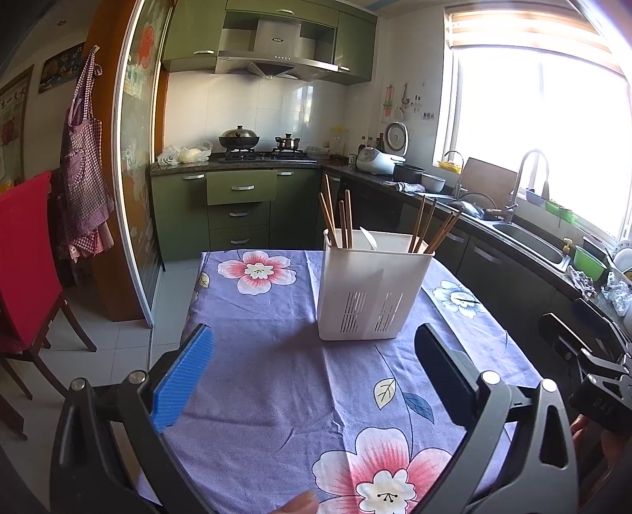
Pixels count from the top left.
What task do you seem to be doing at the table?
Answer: Handling chopsticks and utensils in a holder
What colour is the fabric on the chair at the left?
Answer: Red
Of the point at (435,308) and the spot near (367,237), is the latter farther from the camera? True or false?
Answer: False
In this picture, how far from the camera is the white utensil holder near (371,287)? Tell me briefly.
Answer: It's 302 mm away.
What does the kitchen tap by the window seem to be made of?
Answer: It seems to be made of shiny metal.
The point at (480,416) — depth? Tell me briefly.
Answer: Roughly 47 mm from the viewpoint.
